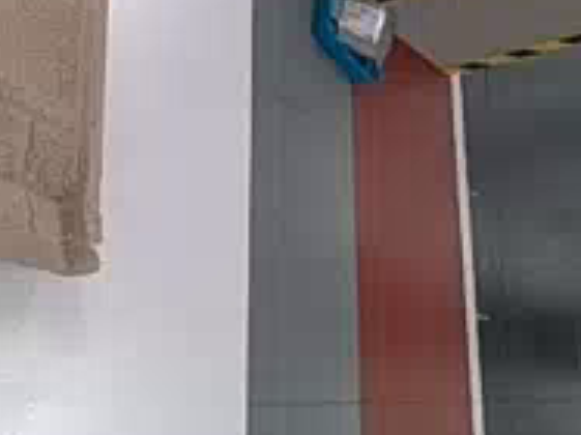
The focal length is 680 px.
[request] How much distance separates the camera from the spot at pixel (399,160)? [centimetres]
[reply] Around 251.9 cm.
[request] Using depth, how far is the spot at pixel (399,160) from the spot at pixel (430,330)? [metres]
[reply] Approximately 0.615 m.
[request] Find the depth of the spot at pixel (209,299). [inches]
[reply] Somewhere near 14.6 in.
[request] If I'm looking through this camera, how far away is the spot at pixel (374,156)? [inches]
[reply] Somewhere near 92.6 in.
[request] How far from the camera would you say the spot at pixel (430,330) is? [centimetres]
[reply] Approximately 254.6 cm.
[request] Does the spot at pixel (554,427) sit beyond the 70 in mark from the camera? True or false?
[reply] true
